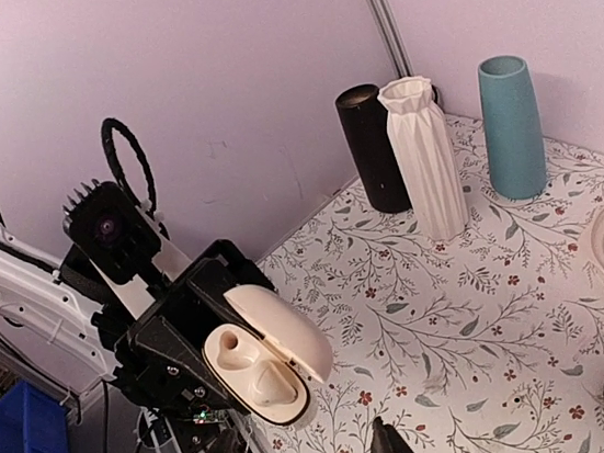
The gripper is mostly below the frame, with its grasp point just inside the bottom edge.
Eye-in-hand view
Side offset from my fingertips to the ribbed white vase?
142 millimetres to the right
What's the approach-axis offset to the ribbed white vase from the fingertips?
381 millimetres
